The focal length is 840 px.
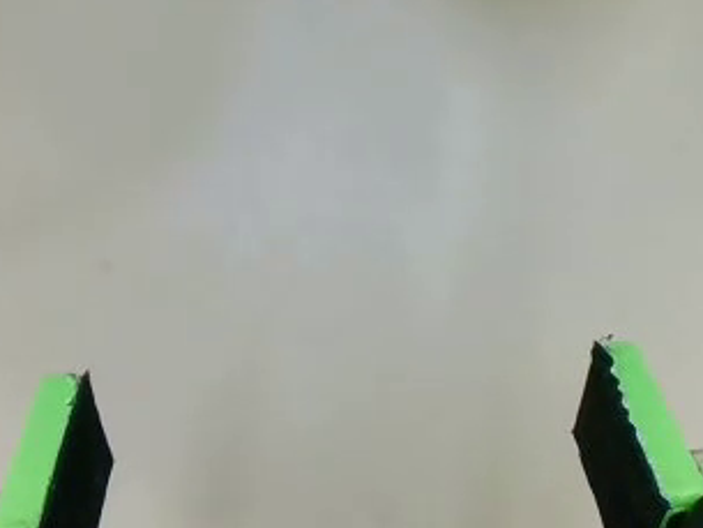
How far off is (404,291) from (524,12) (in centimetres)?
12.6

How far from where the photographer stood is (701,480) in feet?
0.347

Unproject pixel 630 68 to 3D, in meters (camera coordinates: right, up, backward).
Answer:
(0.118, 0.080, -0.331)

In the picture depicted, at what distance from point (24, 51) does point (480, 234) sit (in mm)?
214

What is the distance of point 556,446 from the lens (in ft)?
1.063

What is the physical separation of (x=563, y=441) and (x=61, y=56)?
0.876 ft

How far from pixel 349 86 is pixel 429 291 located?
3.52 inches

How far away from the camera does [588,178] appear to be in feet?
1.081

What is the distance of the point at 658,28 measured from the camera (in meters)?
0.332

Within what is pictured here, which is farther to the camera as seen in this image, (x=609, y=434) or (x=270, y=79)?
(x=270, y=79)

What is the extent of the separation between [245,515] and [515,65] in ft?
0.700

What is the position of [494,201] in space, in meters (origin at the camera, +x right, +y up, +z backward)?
(0.057, 0.024, -0.331)

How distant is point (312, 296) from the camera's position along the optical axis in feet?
1.090

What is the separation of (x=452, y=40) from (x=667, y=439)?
0.249 meters

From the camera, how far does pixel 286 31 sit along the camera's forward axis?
13.33 inches

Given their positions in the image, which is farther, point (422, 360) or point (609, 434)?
point (422, 360)

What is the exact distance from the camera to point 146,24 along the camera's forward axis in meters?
0.342

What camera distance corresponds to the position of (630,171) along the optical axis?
1.080 feet

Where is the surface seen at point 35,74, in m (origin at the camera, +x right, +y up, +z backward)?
(-0.139, 0.082, -0.343)

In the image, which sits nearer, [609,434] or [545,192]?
[609,434]

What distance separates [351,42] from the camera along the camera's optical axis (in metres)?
0.337
